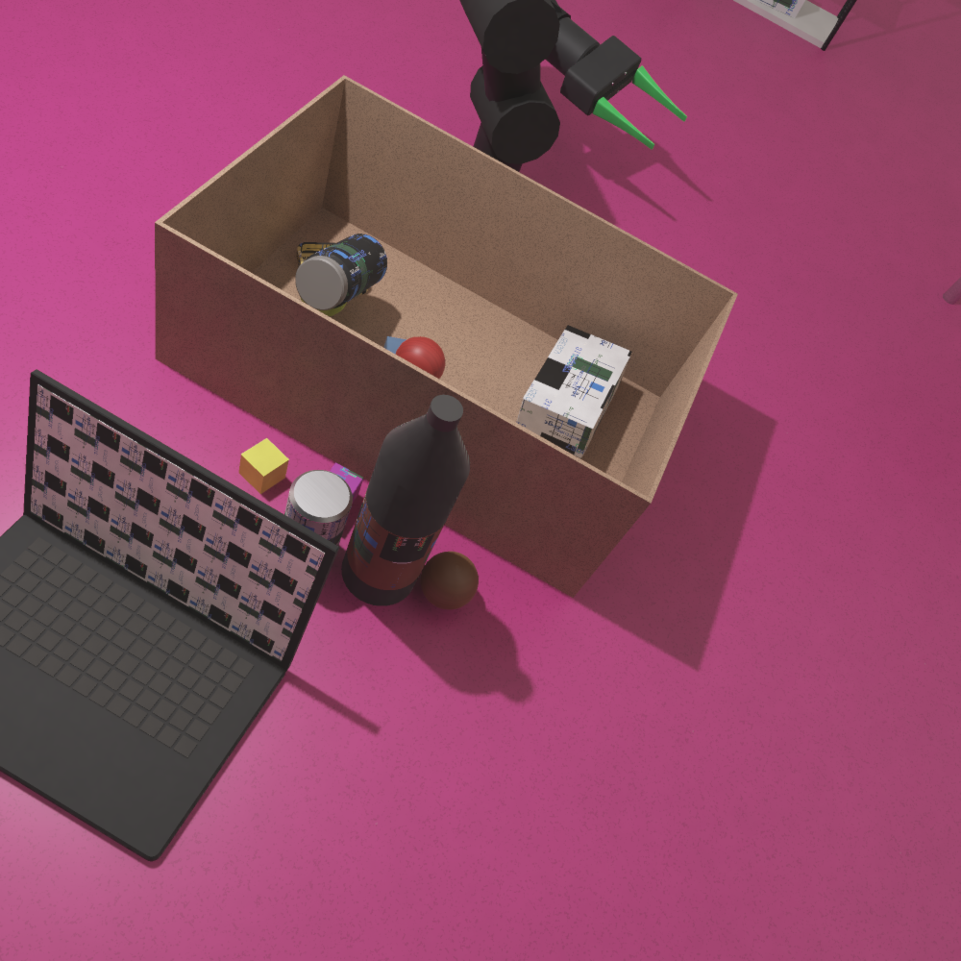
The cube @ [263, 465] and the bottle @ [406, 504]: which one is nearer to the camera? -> bottle
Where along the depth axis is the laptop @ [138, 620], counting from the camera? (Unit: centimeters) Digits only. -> 90.8
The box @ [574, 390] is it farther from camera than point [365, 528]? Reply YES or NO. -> YES
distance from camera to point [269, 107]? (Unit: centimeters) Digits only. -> 145.7
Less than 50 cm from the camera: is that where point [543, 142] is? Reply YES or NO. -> NO
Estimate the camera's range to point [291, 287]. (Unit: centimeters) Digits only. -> 124.2
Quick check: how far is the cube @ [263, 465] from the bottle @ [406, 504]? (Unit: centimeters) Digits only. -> 26.0
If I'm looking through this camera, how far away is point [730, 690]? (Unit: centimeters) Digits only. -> 108.3
